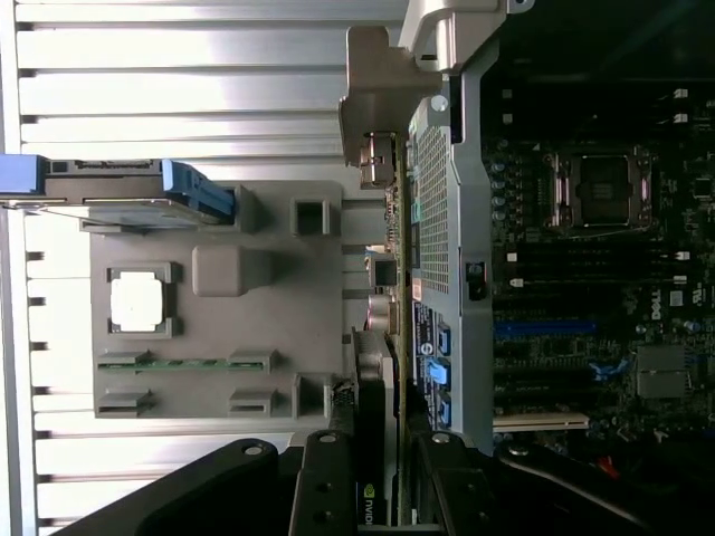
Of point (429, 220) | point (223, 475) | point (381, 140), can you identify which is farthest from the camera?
point (429, 220)

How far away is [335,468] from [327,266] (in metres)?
0.30

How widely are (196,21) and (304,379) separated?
0.33 meters

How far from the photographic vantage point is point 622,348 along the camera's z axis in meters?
0.38

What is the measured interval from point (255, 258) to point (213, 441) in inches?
7.70

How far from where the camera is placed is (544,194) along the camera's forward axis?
37.7cm

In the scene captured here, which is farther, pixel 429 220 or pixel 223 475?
pixel 429 220

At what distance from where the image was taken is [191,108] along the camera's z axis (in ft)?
1.28

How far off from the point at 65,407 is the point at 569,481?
0.45m

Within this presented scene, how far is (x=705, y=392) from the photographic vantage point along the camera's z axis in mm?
387

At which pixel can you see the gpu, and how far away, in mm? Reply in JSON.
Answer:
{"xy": [373, 431], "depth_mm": 130}

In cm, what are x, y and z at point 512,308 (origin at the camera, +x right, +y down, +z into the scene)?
(13.5, 3.1, 38.0)

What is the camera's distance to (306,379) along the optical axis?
1.273ft

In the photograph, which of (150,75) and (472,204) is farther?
(150,75)

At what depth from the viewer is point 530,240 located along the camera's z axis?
0.38m

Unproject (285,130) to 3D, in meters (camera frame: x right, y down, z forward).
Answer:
(-0.063, -0.127, 0.391)

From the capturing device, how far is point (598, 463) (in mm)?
369

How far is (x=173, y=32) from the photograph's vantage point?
0.39m
